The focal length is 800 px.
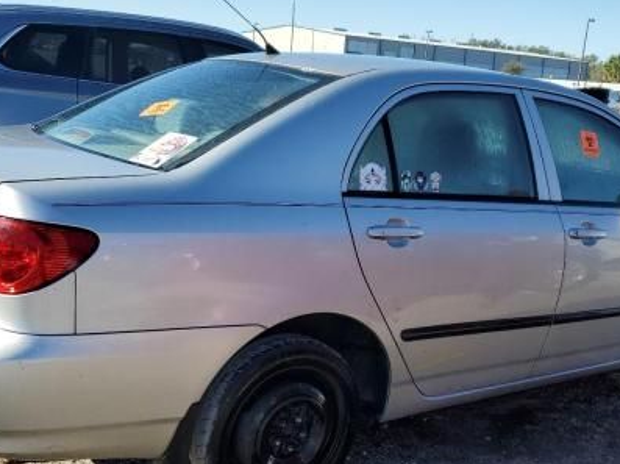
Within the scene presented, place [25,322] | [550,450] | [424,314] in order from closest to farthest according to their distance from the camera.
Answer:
1. [25,322]
2. [424,314]
3. [550,450]

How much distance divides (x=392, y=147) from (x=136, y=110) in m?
1.05

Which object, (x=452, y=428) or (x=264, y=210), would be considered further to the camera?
(x=452, y=428)

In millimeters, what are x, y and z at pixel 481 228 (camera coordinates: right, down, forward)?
(680, -12, 3142)

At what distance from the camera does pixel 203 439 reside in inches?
102

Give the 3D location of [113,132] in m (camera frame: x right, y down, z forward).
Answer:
(-0.75, -0.38, 3.09)

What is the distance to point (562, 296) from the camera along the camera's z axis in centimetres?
347

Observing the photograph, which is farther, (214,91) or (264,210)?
(214,91)

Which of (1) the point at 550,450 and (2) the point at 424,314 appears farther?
(1) the point at 550,450

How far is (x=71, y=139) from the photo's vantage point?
309 cm

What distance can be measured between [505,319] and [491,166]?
25.3 inches

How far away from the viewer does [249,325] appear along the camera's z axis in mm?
2566

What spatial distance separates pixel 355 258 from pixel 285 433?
670 millimetres

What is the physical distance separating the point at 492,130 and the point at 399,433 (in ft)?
4.66

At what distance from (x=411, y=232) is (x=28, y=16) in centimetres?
423

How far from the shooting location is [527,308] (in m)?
3.35

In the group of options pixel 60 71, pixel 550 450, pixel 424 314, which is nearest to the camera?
pixel 424 314

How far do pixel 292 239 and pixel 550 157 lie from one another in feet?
4.88

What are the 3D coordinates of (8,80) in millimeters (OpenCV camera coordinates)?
(-2124, -1065, 5776)

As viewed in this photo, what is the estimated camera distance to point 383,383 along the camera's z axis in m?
3.08

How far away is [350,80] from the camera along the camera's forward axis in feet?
9.87

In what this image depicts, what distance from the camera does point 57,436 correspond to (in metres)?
2.36

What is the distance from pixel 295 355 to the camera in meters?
2.71
